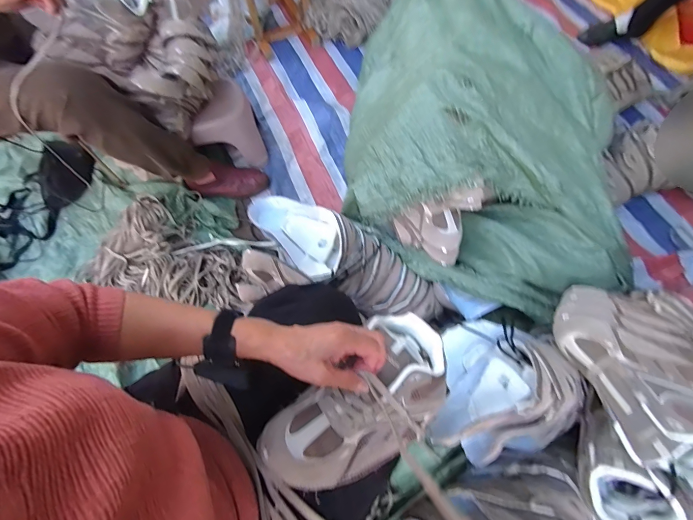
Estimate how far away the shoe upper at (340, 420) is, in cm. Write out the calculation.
Endpoints: (437, 333), (288, 485)
Actual span ≈ 26.8 cm
Apparent span = √((437 - 288)² + (485 - 333)²) = 213 px
Focal length ≈ 340 px
Distance = focal length · actual span / apparent span = 340 · 26.8 / 213 = 42.8 cm
